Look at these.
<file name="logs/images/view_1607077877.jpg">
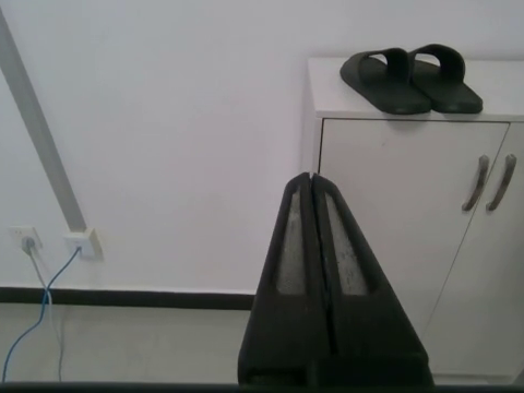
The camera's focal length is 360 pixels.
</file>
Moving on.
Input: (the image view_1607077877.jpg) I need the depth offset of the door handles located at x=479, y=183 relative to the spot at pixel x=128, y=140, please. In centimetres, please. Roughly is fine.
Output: About -29 cm
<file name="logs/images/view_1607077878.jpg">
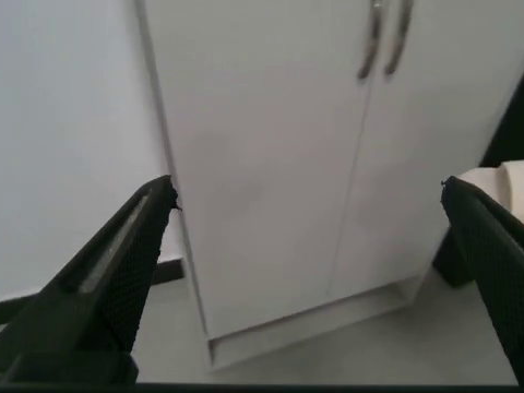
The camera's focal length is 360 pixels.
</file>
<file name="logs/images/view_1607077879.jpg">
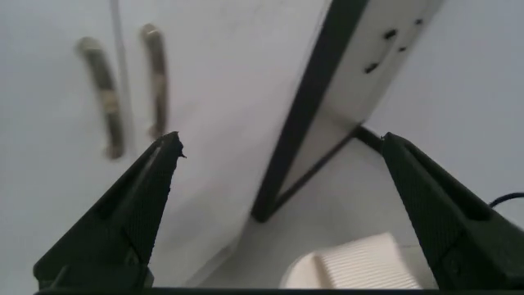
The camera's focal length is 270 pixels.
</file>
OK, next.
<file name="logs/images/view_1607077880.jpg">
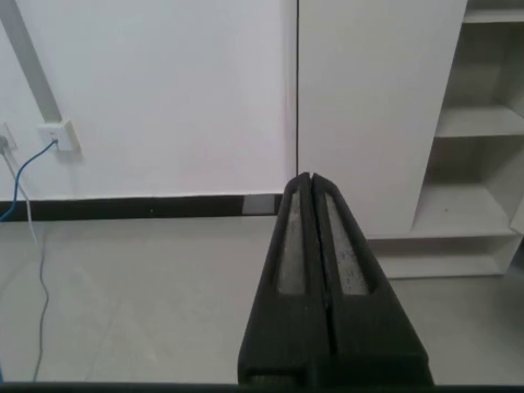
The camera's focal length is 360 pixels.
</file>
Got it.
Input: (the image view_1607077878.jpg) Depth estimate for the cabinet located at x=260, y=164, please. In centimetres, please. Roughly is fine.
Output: About 39 cm
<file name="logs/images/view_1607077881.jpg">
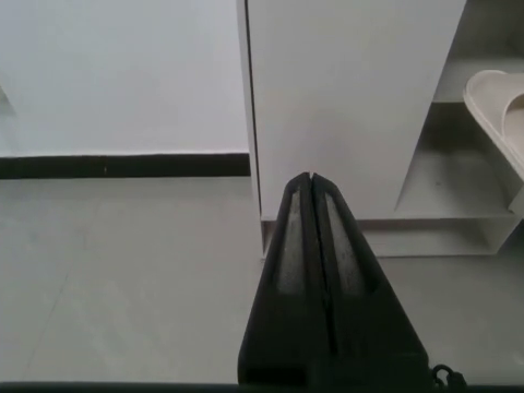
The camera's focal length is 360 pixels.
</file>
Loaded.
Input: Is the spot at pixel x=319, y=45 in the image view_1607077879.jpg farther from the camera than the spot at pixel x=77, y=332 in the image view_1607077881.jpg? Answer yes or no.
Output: No
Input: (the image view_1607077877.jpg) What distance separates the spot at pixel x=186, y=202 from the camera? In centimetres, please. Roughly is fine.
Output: About 81 cm
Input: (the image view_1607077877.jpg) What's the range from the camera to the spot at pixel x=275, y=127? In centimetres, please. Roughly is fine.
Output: About 70 cm
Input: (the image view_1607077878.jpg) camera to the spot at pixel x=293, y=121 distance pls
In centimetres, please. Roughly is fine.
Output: About 37 cm
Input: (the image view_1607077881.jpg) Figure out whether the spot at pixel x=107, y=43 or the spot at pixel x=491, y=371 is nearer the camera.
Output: The spot at pixel x=491, y=371
